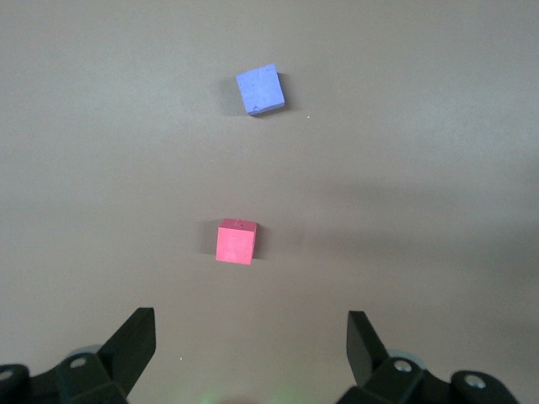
<question>Vertical offset of the purple-blue cube @ [258, 84] w.r.t. gripper axis, tool frame. Give it in m. No need to be exact.</question>
<answer>0.22 up</answer>
<question>Forward gap along the approach axis between gripper tips and the purple-blue cube @ [258, 84]? Give it in m. No need to be exact.</question>
<answer>0.35</answer>
<question>Along the gripper's axis, how far is the pinkish-red cube @ [237, 235] ahead of the jaws? Give it in m. No need to be exact.</question>
<answer>0.38</answer>
<question>What direction, left or right, puts the gripper in line with the pinkish-red cube @ [237, 235]?</question>
<answer>left</answer>
